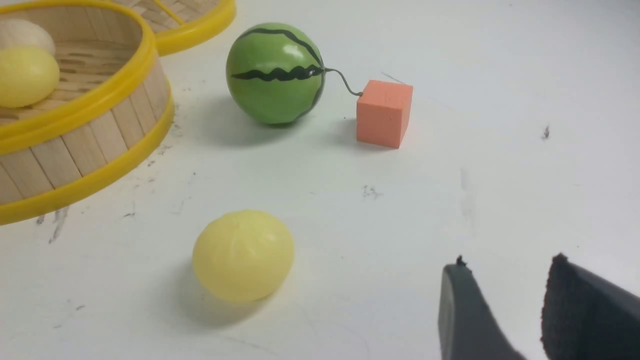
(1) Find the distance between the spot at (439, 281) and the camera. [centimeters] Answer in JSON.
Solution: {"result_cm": 26.0}
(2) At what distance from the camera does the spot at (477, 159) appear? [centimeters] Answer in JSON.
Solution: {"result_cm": 33.8}
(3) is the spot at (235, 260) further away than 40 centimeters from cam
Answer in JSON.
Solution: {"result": false}
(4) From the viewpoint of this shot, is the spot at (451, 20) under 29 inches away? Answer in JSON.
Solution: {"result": true}
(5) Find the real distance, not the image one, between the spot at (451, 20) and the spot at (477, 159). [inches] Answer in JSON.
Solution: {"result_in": 9.6}
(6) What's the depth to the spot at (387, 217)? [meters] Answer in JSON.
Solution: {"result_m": 0.298}
